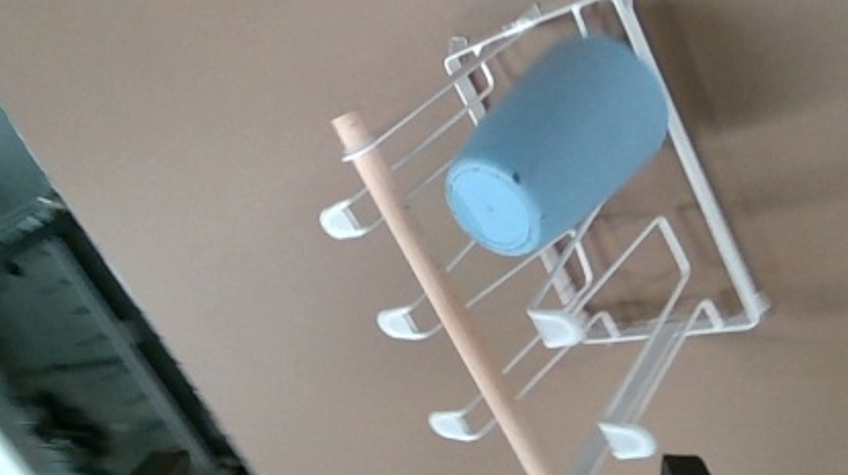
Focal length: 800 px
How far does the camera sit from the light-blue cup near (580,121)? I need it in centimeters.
I'd say 36.2 cm.
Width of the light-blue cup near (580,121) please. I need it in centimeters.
Roughly 6.7 cm.
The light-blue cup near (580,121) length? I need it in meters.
That's around 0.120 m.
